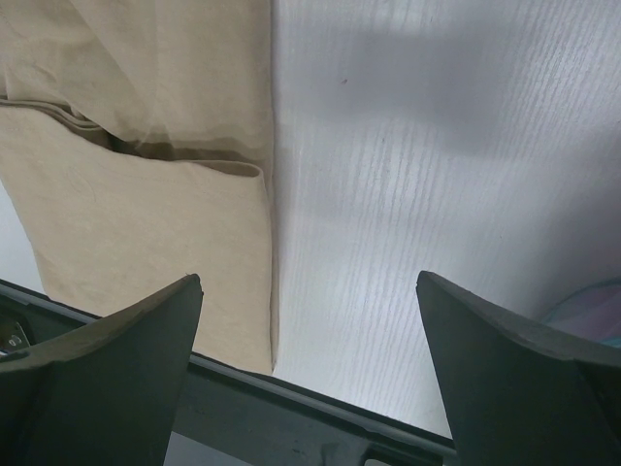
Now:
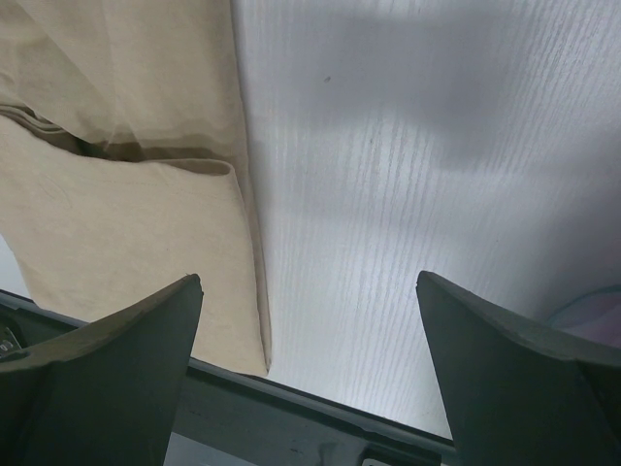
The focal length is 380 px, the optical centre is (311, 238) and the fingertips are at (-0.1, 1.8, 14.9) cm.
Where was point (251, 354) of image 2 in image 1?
[258, 351]
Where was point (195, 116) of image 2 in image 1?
[229, 121]
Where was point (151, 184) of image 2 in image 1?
[180, 183]
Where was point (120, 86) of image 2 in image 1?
[161, 90]
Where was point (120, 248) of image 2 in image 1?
[139, 243]
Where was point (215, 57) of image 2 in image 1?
[254, 70]
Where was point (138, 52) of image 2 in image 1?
[181, 59]
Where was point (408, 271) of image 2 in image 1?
[414, 266]
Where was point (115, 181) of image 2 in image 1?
[145, 178]
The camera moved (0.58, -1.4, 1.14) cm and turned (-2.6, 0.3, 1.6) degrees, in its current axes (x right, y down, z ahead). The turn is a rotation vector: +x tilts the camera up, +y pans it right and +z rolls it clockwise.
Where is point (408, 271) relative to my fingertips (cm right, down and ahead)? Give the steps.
In image 1: (414, 266)
Lens distortion: small
With the camera's turn undone = (414, 266) rotated by (2.6, -0.3, -1.6) degrees = (412, 246)
Disparity in y = 246 − 271 = -25 px
Pixels from centre = 246 − 238 = 8 px
Depth = (focal length × move down − pixels from centre × move ahead) / disparity = (380 × (-1.4) − 8 × 1.14) / (-25) = (-532 − 9.12) / (-25) = -541.12 / (-25) = 21.6 cm
Right of the camera = (x − centre x) × depth / focal length = (408 − 311) × 21.6 / 380 = 5.5 cm
Down from the camera = (y − centre y) × depth / focal length = (271 − 238) × 21.6 / 380 = 1.9 cm
Offset = (right, down, depth) − fingertips = (5.5, 1.9, 21.6) − (-0.1, 1.8, 14.9) = (5.6, 0.1, 6.7) cm
Between the fingers? no
